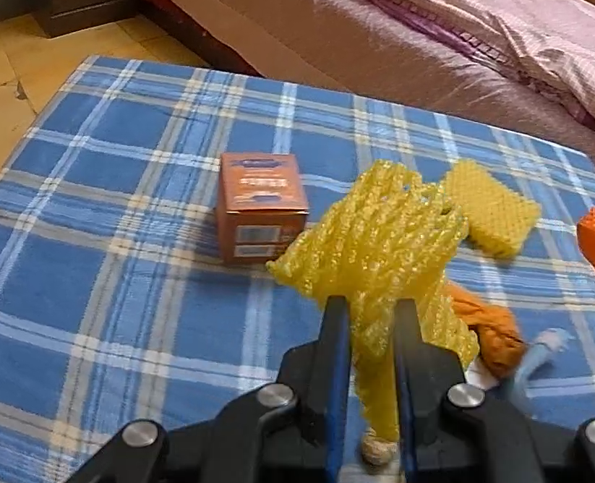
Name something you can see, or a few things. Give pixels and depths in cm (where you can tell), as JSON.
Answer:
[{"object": "blue plaid table", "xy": [79, 269], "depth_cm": 23.1}, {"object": "orange box", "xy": [261, 211], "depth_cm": 22.8}, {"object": "yellow foam net", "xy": [382, 233]}, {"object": "crumpled orange wrapper", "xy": [494, 330], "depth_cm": 21.2}, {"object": "bed", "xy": [418, 9], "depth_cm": 90.2}]

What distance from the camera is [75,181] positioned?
27.2cm

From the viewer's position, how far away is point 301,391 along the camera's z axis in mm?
81

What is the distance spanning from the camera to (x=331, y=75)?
41.86 inches

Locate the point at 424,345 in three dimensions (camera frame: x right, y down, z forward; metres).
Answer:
(0.027, 0.023, 0.092)

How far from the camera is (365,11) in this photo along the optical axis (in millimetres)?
946

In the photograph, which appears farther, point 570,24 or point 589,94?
point 570,24

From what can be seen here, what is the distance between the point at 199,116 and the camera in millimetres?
343

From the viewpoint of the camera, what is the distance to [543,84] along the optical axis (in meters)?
0.77

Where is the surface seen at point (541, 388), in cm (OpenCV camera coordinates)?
(14.1, 9.3, 22.7)

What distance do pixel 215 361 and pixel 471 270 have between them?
7.00 inches

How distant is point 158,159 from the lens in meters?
0.30

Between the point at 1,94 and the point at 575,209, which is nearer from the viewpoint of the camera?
the point at 575,209

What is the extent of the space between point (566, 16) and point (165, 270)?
168.0 cm

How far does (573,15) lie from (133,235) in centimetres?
179.9

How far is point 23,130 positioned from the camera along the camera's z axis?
107.4 centimetres

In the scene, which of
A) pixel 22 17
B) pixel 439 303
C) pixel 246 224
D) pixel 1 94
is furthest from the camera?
pixel 22 17

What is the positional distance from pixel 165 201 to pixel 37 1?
1784mm
